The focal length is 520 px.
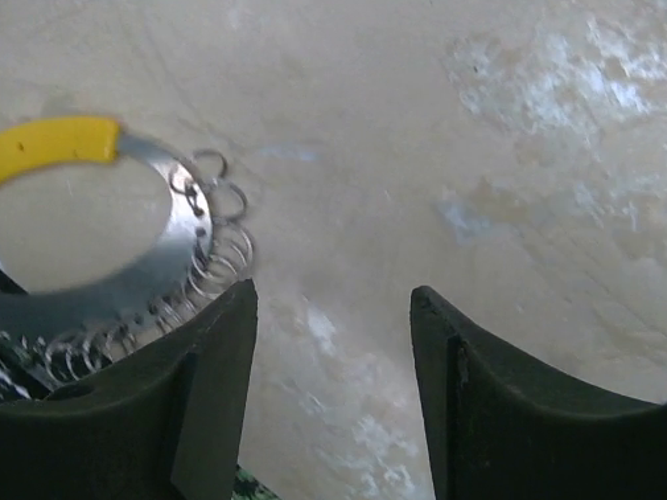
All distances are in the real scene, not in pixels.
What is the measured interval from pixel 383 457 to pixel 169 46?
184mm

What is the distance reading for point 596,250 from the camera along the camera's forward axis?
19.1 cm

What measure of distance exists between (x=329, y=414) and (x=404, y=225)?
8.4 centimetres

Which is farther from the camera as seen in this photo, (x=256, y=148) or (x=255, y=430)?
(x=255, y=430)

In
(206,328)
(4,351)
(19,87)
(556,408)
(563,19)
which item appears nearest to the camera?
(556,408)

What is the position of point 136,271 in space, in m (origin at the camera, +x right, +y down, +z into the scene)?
(-0.081, 0.009, 0.213)

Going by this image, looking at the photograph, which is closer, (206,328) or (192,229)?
(206,328)

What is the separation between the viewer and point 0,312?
22.5 centimetres

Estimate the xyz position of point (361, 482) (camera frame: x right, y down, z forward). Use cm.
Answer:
(1.2, 9.8, 21.9)

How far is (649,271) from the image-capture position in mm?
190

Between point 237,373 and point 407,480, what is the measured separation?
12.6 cm

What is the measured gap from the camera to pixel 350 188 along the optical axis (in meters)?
0.20

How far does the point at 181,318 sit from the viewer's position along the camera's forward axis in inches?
8.47

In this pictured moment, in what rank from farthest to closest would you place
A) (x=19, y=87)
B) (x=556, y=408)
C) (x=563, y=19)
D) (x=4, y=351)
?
(x=4, y=351) → (x=19, y=87) → (x=563, y=19) → (x=556, y=408)

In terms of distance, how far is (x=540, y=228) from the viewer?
19.2cm

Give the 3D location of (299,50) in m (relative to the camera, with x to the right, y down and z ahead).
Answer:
(-0.013, -0.073, 0.190)

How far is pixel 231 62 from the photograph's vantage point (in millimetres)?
193

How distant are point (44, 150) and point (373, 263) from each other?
14.0cm

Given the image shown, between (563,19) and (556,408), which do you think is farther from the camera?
(563,19)

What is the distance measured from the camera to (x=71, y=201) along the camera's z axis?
0.691ft

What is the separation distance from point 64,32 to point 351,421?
0.630 ft

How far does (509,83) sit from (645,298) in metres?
0.09

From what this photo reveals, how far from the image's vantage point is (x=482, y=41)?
0.18 m
